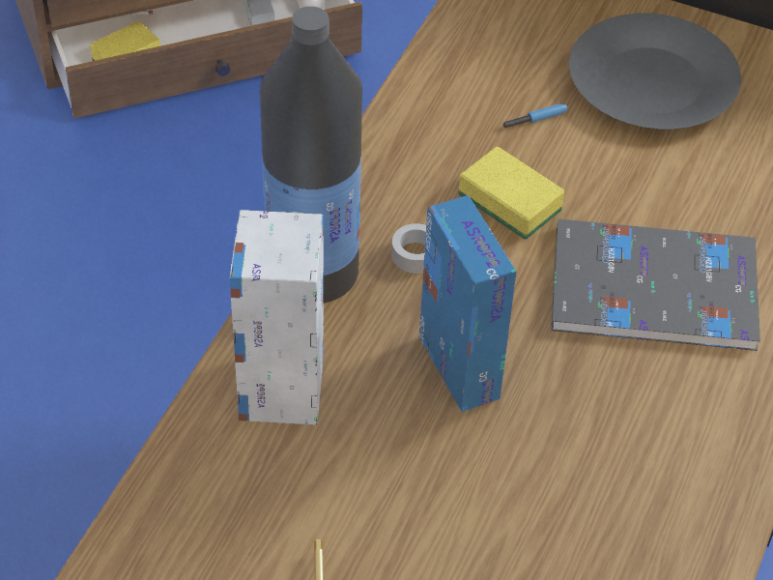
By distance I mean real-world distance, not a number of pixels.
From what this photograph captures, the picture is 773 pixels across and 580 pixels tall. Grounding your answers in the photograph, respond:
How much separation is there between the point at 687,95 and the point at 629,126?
3.11 inches

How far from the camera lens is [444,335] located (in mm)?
1509

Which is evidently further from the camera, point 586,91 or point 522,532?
point 586,91

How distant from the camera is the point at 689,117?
69.59 inches

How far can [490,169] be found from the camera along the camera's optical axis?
5.535 feet

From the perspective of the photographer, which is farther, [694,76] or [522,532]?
[694,76]

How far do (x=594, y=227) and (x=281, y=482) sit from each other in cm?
41.5

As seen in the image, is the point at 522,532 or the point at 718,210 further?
the point at 718,210

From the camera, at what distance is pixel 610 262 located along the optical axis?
1.63 metres

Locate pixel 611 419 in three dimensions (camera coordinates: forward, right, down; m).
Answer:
(1.528, 0.201, 0.115)

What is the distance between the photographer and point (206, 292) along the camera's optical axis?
2.86 meters

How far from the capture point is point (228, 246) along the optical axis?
115.28 inches

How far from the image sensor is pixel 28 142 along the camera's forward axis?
10.101 ft

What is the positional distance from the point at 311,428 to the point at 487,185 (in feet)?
1.06

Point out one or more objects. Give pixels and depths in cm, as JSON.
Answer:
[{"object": "plug", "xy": [538, 115], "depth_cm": 176.9}, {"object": "bottle", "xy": [315, 142], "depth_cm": 144.6}]

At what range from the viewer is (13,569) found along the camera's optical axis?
2.50 m

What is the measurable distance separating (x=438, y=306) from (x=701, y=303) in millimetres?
268

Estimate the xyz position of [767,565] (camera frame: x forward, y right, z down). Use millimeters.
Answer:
(2540, 567, 410)
